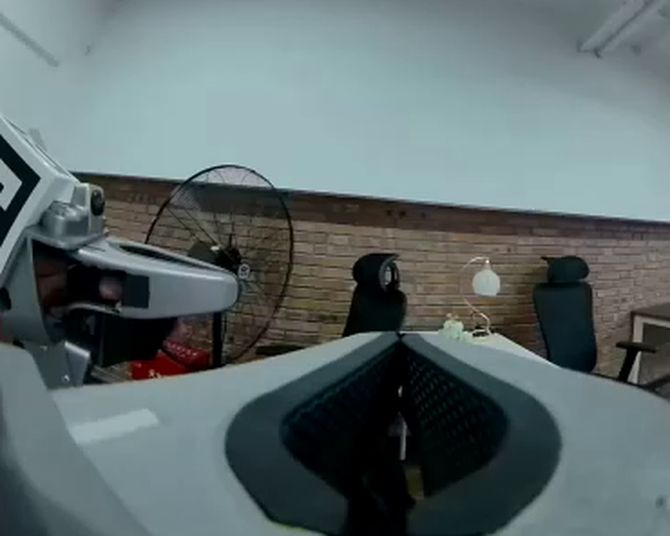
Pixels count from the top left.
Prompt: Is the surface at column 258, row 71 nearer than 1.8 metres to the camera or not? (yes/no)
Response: yes

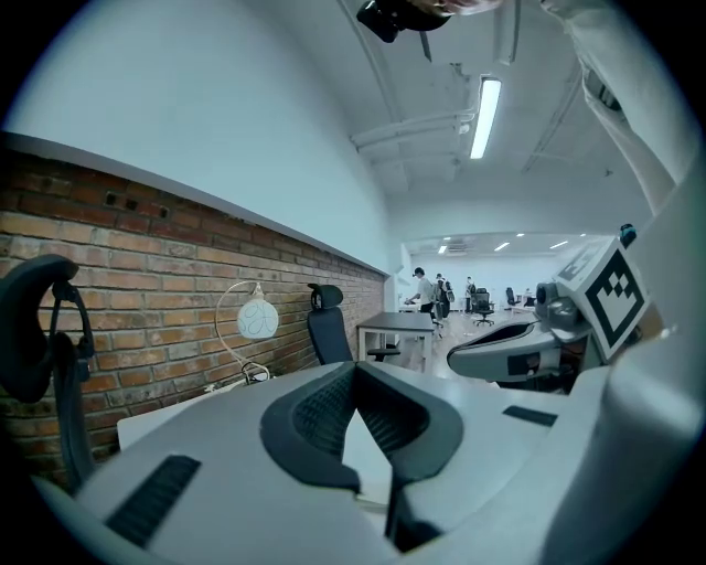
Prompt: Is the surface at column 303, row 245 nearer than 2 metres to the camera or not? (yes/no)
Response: yes

